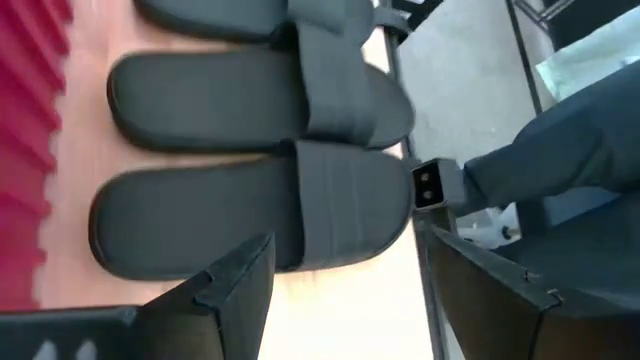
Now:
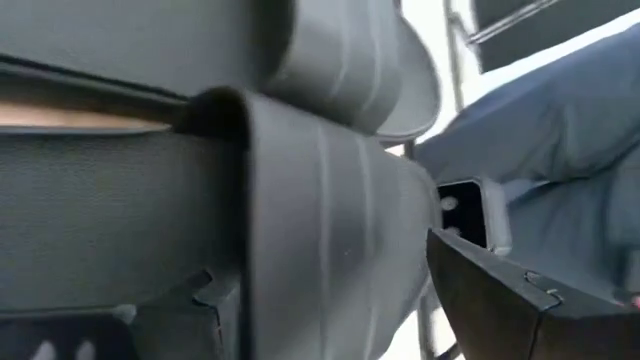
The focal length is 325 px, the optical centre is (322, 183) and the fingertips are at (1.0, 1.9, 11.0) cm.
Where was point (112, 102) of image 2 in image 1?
[244, 149]
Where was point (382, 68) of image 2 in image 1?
[361, 114]
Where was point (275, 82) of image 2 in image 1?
[307, 132]
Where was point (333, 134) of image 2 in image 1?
[335, 151]
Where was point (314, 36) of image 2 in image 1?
[320, 110]
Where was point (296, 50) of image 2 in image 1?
[312, 117]
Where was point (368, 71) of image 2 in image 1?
[351, 119]
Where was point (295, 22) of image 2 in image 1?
[311, 106]
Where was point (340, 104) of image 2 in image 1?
[340, 136]
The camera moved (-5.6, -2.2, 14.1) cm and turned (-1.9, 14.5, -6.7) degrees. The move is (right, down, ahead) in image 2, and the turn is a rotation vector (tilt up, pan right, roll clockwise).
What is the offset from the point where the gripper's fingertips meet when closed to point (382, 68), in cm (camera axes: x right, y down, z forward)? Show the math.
In image 1: (361, 114)
Lens distortion: small
Without the rotation = (361, 114) rotated by (1.9, -14.5, 6.7) degrees = (287, 103)
Disparity in x = 287 - 382 = -95 px
Pixels from centre = 287 - 322 = -35 px
Depth = (focal length × move right - pixels from centre × move ahead) / disparity = (325 × (-5.6) - (-35) × 14.1) / (-95) = (-1820 - (-493.5)) / (-95) = -1326.5 / (-95) = 14.0 cm
Right of the camera = (x - centre x) × depth / focal length = (382 - 322) × 14.0 / 325 = 2.6 cm
Down from the camera = (y - centre y) × depth / focal length = (68 - 183) × 14.0 / 325 = -5.0 cm
Offset = (right, down, depth) - fingertips = (2.6, -5.0, 14.0) - (1.0, 1.9, 11.0) = (1.6, -6.9, 3.0) cm
If I closed now, would that point be between the fingertips? no
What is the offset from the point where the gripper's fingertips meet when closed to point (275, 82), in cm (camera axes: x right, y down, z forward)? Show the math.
In image 1: (307, 132)
Lens distortion: small
Without the rotation = (307, 132) rotated by (1.9, -14.5, 6.7) degrees = (229, 112)
Disparity in x = 229 - 275 = -46 px
Pixels from centre = 229 - 322 = -93 px
Depth = (focal length × move right - pixels from centre × move ahead) / disparity = (325 × (-5.6) - (-93) × 14.1) / (-46) = (-1820 - (-1311.3)) / (-46) = -508.7 / (-46) = 11.1 cm
Right of the camera = (x - centre x) × depth / focal length = (275 - 322) × 11.1 / 325 = -1.6 cm
Down from the camera = (y - centre y) × depth / focal length = (82 - 183) × 11.1 / 325 = -3.4 cm
Offset = (right, down, depth) - fingertips = (-1.6, -3.4, 11.1) - (1.0, 1.9, 11.0) = (-2.6, -5.3, 0.1) cm
If I closed now, would that point be between the fingertips? no
